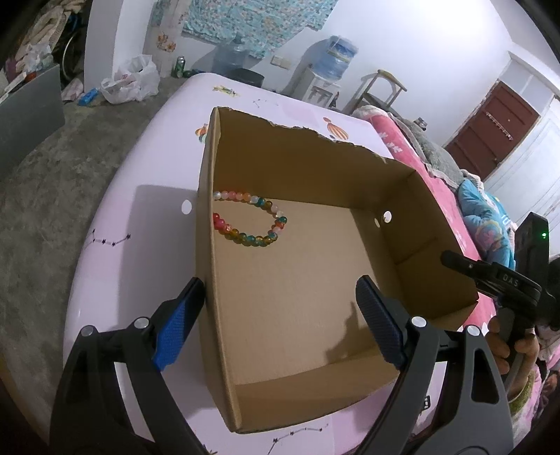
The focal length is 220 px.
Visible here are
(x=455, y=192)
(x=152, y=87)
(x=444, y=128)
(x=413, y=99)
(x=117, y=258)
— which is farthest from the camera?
(x=444, y=128)

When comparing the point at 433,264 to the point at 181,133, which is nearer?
the point at 433,264

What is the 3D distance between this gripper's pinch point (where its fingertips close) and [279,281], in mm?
88

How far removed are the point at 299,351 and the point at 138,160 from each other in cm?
29.2

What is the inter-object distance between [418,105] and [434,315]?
253.5cm

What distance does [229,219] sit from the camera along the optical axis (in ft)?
0.76

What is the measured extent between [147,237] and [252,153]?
0.14 m

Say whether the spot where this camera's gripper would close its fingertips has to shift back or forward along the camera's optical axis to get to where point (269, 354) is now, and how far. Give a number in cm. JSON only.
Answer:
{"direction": "forward", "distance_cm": 3.9}

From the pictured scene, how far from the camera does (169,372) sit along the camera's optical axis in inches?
5.04

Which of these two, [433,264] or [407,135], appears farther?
[407,135]

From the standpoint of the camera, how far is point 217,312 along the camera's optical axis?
0.277ft

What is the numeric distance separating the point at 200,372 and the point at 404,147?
2.375 feet

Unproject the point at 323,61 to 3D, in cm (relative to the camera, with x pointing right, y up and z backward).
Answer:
(33.5, 129.9, -135.4)

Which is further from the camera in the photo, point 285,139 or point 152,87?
point 152,87

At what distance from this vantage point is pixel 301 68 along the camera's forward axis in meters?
1.54

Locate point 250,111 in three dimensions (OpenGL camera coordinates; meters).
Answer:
(-0.066, 0.227, -0.397)

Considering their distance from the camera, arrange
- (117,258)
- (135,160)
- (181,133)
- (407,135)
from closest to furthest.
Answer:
1. (117,258)
2. (135,160)
3. (181,133)
4. (407,135)

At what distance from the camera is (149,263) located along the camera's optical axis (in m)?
0.17

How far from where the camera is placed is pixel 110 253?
0.16 meters

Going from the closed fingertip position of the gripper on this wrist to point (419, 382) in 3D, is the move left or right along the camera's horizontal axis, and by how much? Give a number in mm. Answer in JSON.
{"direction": "right", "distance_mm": 41}

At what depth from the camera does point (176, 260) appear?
187 mm

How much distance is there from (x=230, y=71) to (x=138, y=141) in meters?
1.43

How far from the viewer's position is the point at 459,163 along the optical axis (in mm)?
2066

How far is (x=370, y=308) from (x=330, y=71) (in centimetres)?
184.7

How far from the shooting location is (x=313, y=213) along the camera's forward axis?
28.5 centimetres

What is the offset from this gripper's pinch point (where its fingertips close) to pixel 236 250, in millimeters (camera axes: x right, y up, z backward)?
(-47, 6, -85)

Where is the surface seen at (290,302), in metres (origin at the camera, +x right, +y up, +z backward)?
(0.009, -0.080, -0.206)
